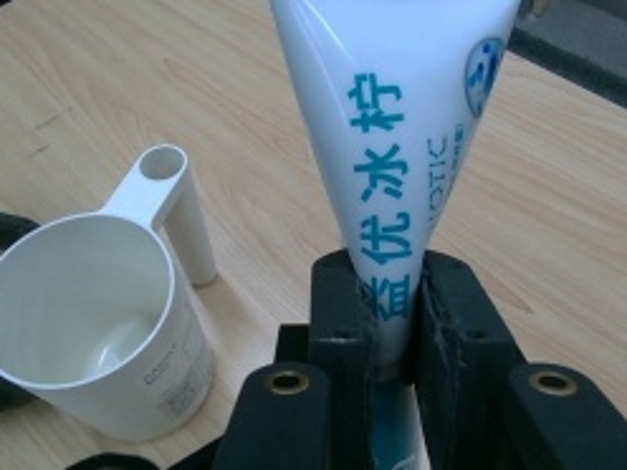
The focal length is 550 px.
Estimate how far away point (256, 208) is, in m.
0.350
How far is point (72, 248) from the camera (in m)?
0.238
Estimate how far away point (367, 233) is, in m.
0.085
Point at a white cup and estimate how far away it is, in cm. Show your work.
Pixel: (87, 327)
Opposite edges: (59, 221), (193, 411)
Apparent size = √((193 − 59)² + (411 − 221)²) = 232 px
Actual size ≈ 10.7 cm
Distance = focal length × actual size ÷ apparent size = 550 × 10.7 ÷ 232 = 25.4 cm
